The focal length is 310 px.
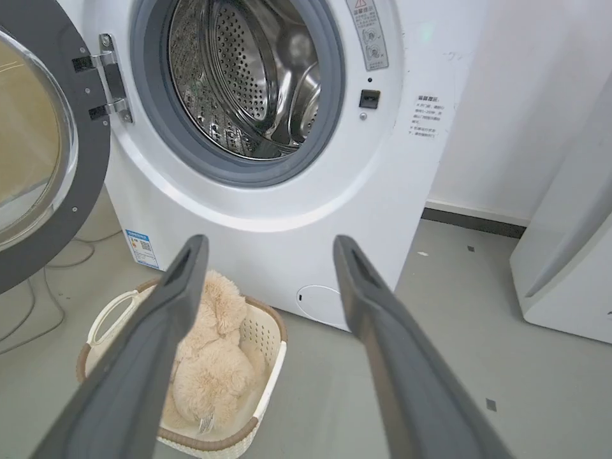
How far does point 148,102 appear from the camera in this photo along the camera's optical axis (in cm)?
49.3

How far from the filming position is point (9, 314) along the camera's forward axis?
0.644 meters

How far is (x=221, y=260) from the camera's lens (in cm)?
64.3

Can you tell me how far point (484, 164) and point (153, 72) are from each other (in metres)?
0.829

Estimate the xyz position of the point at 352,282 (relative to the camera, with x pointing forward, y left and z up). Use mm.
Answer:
(94, -13, -15)

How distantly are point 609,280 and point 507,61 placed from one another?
495 millimetres

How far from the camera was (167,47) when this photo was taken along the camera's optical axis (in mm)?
490

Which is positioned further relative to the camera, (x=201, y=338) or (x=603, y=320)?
(x=603, y=320)

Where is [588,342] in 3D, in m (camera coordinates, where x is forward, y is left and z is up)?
(0.713, -0.590, -0.237)

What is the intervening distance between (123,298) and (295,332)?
35.2cm

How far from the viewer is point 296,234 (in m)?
0.542

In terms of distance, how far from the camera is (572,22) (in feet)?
2.204

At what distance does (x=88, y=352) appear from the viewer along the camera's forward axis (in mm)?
443

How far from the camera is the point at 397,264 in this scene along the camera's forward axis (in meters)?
0.517

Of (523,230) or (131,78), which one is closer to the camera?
(131,78)

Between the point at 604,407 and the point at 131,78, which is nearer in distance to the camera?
the point at 131,78

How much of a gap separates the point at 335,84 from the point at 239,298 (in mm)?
358

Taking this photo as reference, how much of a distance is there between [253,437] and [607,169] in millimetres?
727

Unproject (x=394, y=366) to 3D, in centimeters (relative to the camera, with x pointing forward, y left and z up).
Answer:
(7.1, -1.9, -3.0)

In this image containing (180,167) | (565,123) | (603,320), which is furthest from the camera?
(565,123)

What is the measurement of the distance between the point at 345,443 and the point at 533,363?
42.0 centimetres

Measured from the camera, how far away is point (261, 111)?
2.754 ft

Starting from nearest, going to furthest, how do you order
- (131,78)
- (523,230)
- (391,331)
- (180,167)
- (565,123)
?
1. (391,331)
2. (131,78)
3. (180,167)
4. (565,123)
5. (523,230)
